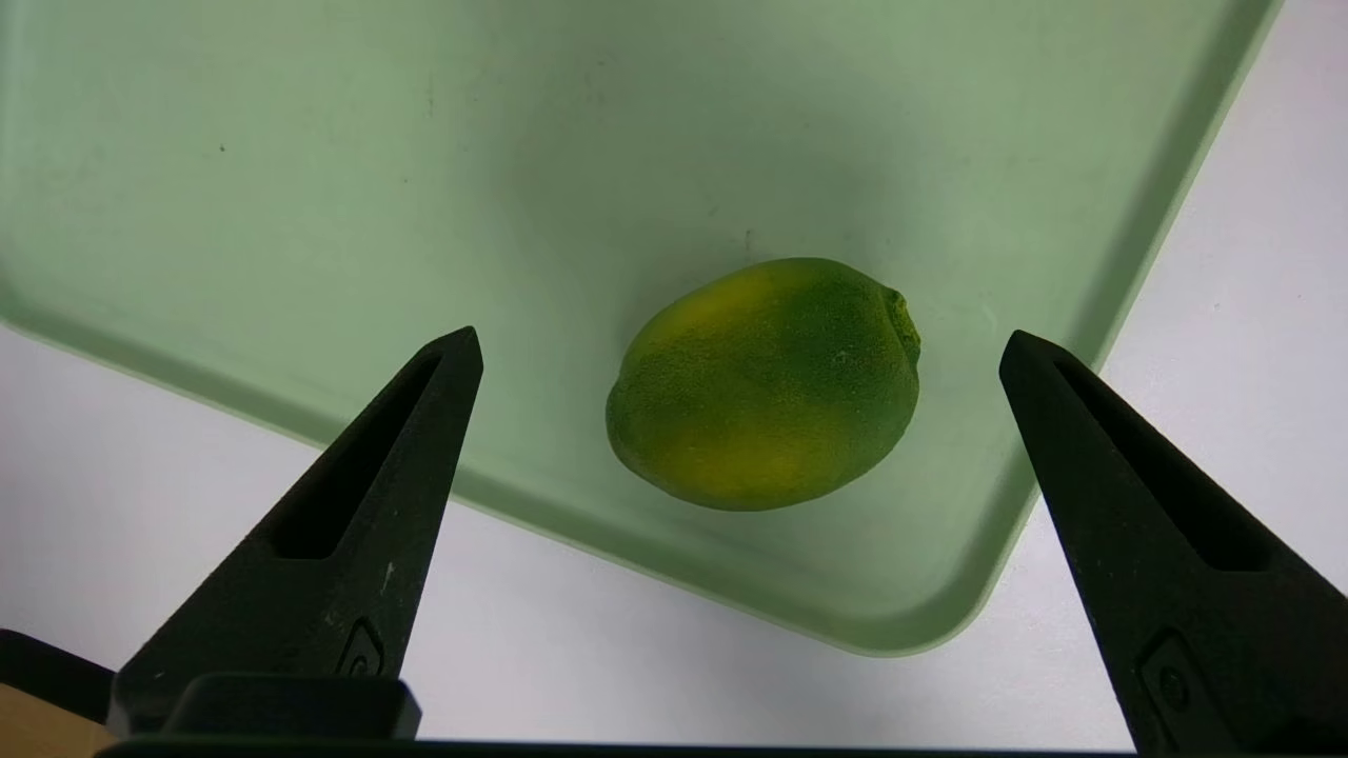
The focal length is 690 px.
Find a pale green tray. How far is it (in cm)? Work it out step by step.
Location: (320, 180)
Opposite edges: (17, 327), (1114, 327)
Apparent size = 1114 - 17 = 1097 px
Actual size ≈ 38.0 cm
Depth = focal length * actual size / apparent size = 690 * 38.0 / 1097 = 23.9 cm
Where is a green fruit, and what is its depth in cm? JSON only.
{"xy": [765, 387], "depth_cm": 16.2}
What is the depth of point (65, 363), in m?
0.261
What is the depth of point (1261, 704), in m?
0.062
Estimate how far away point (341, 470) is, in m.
0.085
